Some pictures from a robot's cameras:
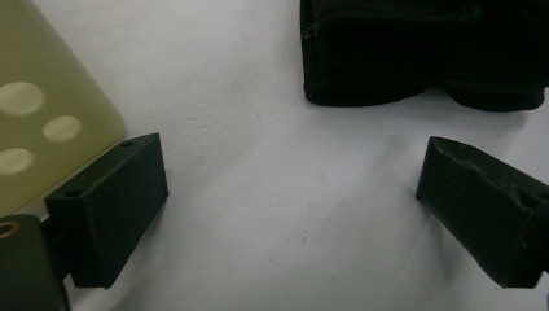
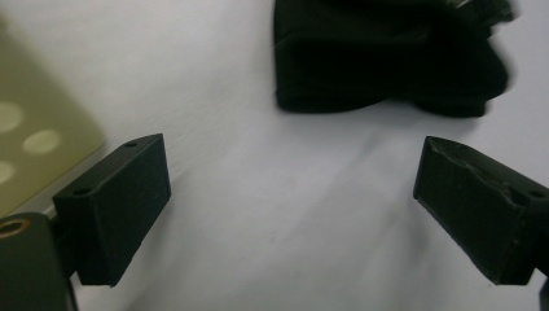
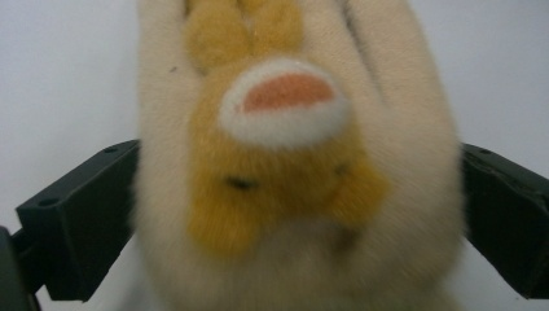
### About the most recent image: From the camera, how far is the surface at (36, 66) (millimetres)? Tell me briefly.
Its depth is about 119 mm.

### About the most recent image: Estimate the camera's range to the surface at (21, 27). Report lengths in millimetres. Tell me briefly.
About 124 mm.

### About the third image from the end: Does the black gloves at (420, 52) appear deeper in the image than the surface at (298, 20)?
Nope.

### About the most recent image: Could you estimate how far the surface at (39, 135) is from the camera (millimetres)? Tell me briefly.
The surface at (39, 135) sits about 111 mm away.

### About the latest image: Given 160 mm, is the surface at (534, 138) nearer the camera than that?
Yep.

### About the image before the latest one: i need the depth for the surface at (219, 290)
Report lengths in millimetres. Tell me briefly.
Roughly 91 mm from the viewpoint.

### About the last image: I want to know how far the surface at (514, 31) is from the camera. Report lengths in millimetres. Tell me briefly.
I'd say 128 mm.

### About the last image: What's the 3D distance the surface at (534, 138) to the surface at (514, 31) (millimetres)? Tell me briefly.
Approximately 51 mm.

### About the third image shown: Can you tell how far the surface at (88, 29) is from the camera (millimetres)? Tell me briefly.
It's 124 mm away.

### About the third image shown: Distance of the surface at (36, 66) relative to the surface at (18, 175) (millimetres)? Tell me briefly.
The distance is about 47 mm.

